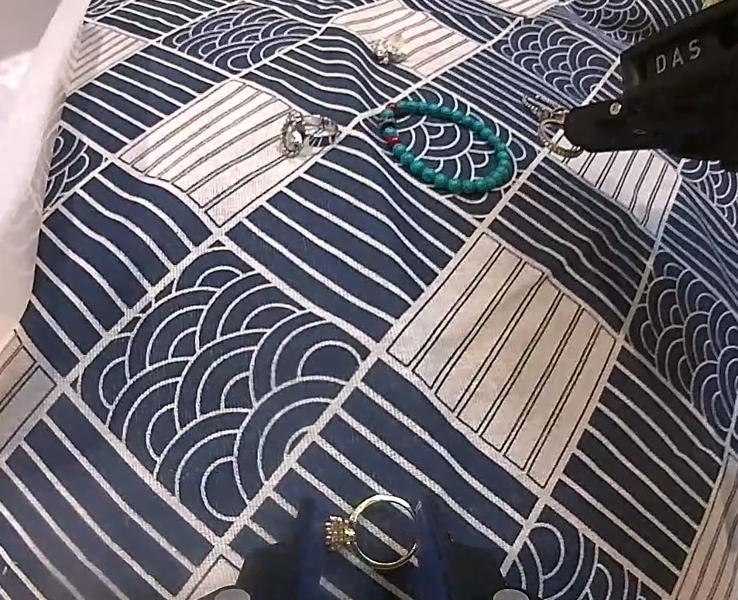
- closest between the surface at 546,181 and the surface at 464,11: The surface at 546,181.
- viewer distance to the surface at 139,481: 122 mm.
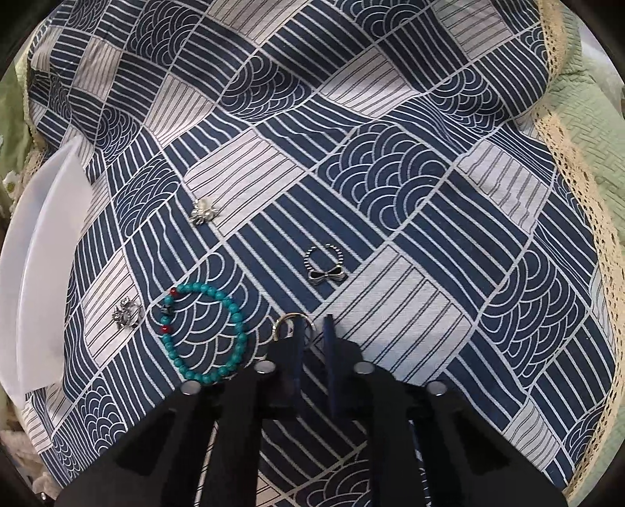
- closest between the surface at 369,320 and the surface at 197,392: The surface at 197,392.
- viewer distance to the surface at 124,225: 165 mm.
